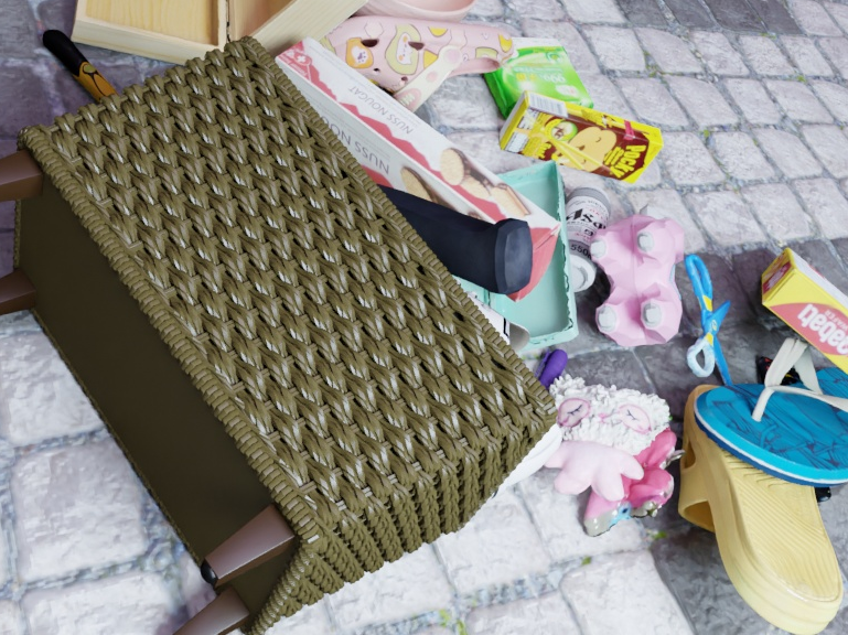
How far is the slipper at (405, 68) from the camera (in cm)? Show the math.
Opposite edges: (319, 40), (511, 56)
Real size across the view ≈ 17.7 cm
Apparent size = √((511 - 319)² + (56 - 40)²) = 193 px
Focal length ≈ 1010 px
Distance = focal length · real size / apparent size = 1010 · 17.7 / 193 = 92.6 cm
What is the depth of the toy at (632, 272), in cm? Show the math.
Opposite edges: (635, 214), (635, 346)
Real size across the view ≈ 11.5 cm
Apparent size = 346 - 214 = 132 px
Distance = focal length · real size / apparent size = 1010 · 11.5 / 132 = 88.0 cm
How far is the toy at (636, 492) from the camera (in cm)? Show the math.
Opposite edges: (586, 533), (681, 450)
Real size across the view ≈ 9.4 cm
Apparent size = √((681 - 586)² + (533 - 450)²) = 126 px
Distance = focal length · real size / apparent size = 1010 · 9.4 / 126 = 75.3 cm
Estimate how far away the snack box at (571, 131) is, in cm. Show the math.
Opposite edges: (507, 118), (655, 156)
Real size across the view ≈ 14.8 cm
Apparent size = √((655 - 507)² + (156 - 118)²) = 153 px
Distance = focal length · real size / apparent size = 1010 · 14.8 / 153 = 97.7 cm
